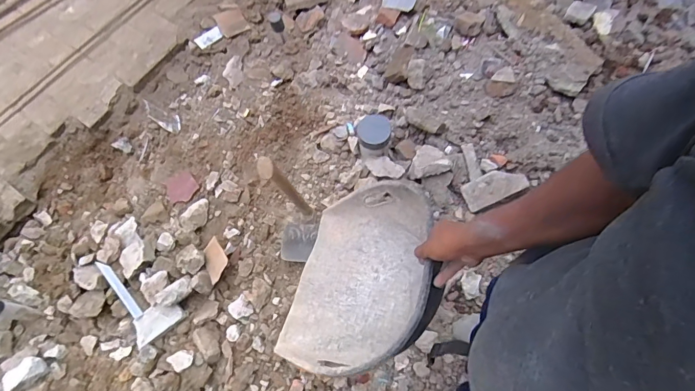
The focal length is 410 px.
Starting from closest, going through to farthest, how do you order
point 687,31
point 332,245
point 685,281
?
point 685,281 < point 332,245 < point 687,31

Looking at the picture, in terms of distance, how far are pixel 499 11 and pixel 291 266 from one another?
134.6cm

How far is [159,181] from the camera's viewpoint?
1.563 metres

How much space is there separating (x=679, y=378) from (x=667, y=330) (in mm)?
21

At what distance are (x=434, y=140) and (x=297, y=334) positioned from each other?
0.945 m

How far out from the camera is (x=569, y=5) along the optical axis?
169.2 cm

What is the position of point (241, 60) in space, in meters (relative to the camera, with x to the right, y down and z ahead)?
(-0.445, -0.565, 1.706)

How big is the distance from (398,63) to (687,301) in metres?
1.611

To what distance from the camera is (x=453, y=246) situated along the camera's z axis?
1.921ft

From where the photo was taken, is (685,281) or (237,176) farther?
(237,176)

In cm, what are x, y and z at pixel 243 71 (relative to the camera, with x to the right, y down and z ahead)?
(-43.4, -51.7, 169.8)

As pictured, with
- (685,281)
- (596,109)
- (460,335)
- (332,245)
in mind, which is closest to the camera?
(685,281)

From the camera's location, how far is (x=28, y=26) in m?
1.755

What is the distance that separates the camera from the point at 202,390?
1304mm

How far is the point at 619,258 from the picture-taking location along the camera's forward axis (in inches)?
9.38

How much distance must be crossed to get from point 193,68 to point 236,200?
65.2 centimetres

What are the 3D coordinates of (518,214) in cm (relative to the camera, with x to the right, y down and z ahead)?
(21.0, 2.3, 49.9)

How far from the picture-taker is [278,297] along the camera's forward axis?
53.37 inches

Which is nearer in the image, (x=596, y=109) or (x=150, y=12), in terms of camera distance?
(x=596, y=109)

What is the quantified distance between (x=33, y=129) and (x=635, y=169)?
1.907 meters

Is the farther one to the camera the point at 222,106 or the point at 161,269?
the point at 222,106

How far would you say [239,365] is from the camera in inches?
51.43

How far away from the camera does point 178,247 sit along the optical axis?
56.82 inches
